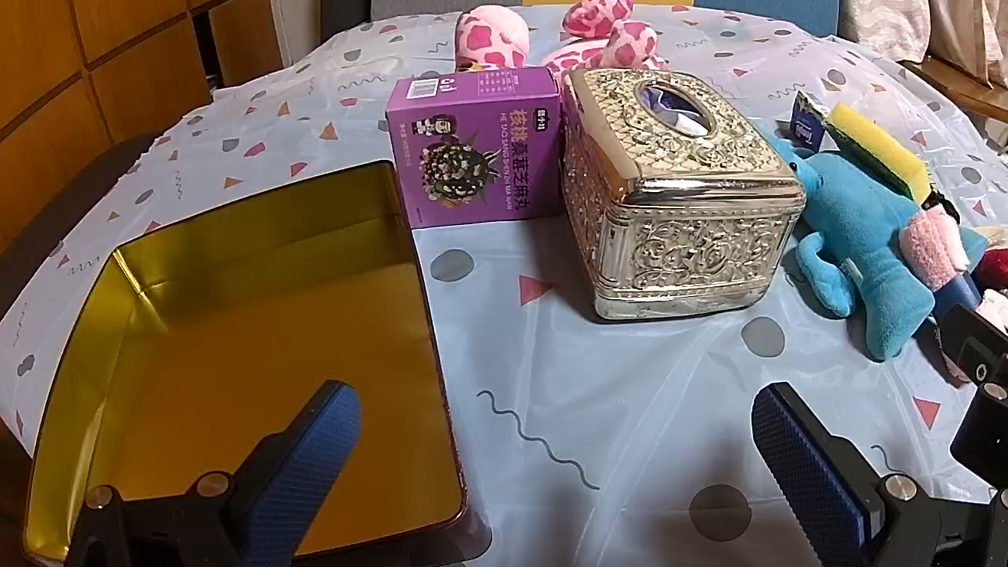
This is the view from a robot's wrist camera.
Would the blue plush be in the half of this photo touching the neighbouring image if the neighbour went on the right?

yes

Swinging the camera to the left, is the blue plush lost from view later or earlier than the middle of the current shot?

earlier

